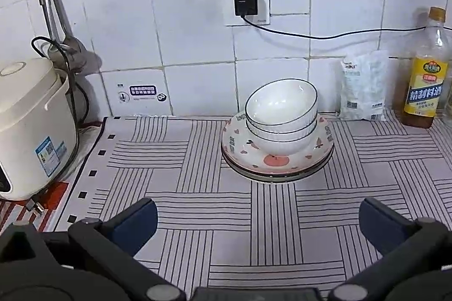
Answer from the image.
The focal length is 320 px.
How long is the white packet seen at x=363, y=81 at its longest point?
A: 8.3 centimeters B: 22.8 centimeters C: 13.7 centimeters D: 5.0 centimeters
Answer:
C: 13.7 centimeters
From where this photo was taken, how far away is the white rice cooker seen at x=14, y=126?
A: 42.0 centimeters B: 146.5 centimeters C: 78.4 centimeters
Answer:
A: 42.0 centimeters
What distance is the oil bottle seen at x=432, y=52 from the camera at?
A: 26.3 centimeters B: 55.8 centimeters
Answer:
B: 55.8 centimeters
